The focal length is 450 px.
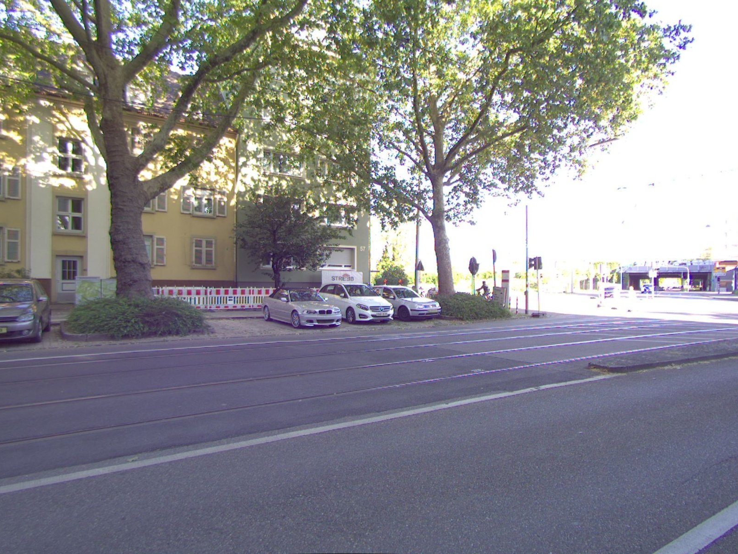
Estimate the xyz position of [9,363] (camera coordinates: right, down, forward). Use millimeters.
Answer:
(-6156, 1417, 7492)

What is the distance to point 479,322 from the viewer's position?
659 inches

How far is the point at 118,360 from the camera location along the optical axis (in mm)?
7821

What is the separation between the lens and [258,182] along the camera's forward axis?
28.2 metres

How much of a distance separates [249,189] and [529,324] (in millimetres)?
15427

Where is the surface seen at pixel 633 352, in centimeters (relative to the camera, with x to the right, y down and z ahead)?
(502, 137, 887)

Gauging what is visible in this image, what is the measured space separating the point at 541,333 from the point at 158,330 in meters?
10.8

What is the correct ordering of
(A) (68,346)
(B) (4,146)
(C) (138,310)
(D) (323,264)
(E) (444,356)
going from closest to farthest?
(E) (444,356), (A) (68,346), (C) (138,310), (B) (4,146), (D) (323,264)

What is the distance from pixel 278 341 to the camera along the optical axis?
10.6 meters

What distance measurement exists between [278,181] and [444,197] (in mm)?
9891

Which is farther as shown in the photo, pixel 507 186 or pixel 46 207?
pixel 507 186

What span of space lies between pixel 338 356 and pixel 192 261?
20.4 meters

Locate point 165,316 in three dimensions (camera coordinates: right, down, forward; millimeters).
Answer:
(-5960, 1122, 13019)

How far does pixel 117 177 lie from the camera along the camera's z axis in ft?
44.8

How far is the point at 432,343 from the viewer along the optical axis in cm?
1065

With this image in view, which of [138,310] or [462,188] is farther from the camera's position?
[462,188]

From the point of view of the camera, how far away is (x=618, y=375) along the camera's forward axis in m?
7.28

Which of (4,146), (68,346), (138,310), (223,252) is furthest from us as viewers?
(223,252)

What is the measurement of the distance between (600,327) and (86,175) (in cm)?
2439

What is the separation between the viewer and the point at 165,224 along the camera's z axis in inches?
1000

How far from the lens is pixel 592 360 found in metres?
7.96

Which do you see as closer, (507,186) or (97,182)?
(97,182)

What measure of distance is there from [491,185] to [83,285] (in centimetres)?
2481
